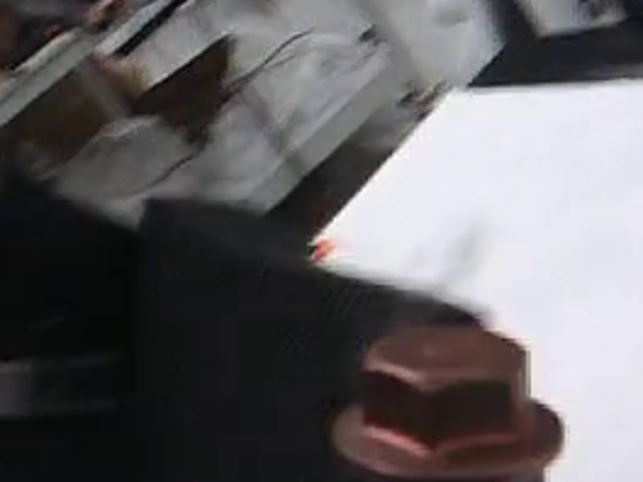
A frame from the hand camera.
The camera's distance to the spot at pixel (417,283) comes out to 78.6 centimetres.
The camera's distance to the spot at pixel (636,166) comes out to 71.0 centimetres.
The camera's distance to the spot at pixel (235,247) comes out to 19.4 centimetres.
The camera's distance to the spot at pixel (342,356) comes out to 18.2 centimetres.
The camera's distance to the spot at pixel (125,332) comes out to 20.6 centimetres.
The camera's distance to the spot at pixel (532,88) comes out to 92.5 centimetres.
distance from the spot at pixel (417,283) to the spot at pixel (532,88) is roughly 22.5 centimetres
The estimated distance from the spot at pixel (636,166) to the spot at pixel (125,332) is 55.4 centimetres.
